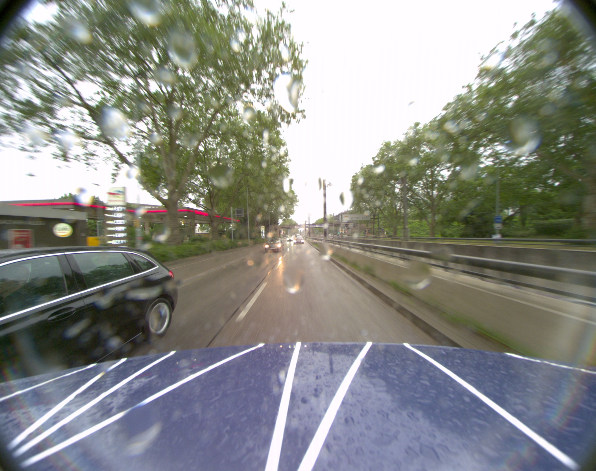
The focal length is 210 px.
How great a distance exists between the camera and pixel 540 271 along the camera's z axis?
28.9ft

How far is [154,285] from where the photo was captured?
3413 millimetres

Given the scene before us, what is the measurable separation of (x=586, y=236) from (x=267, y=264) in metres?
26.1

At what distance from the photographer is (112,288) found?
2786 mm

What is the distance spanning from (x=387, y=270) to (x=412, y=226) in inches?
3028

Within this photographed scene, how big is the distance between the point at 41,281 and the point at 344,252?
402 inches

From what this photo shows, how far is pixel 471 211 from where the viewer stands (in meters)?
41.7

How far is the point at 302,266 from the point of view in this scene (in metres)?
11.3

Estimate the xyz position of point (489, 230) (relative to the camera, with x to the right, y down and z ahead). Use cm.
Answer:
(3816, -148, 4198)

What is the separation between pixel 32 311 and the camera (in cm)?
207

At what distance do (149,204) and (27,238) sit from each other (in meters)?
72.4

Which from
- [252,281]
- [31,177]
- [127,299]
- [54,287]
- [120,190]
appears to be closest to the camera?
[54,287]

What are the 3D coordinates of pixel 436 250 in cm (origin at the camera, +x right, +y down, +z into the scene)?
(1018, 91, 1550)

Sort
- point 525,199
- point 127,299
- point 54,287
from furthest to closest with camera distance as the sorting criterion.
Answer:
1. point 525,199
2. point 127,299
3. point 54,287

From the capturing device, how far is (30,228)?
1701cm

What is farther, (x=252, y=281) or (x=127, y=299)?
(x=252, y=281)

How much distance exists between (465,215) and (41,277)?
52396mm

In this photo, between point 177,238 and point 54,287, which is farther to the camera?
point 177,238

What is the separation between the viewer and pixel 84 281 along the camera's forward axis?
238cm

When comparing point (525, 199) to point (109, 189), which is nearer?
point (109, 189)

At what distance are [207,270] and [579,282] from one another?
14944 millimetres

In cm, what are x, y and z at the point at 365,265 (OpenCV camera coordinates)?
(239, 98, 754)

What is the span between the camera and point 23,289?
1.98m
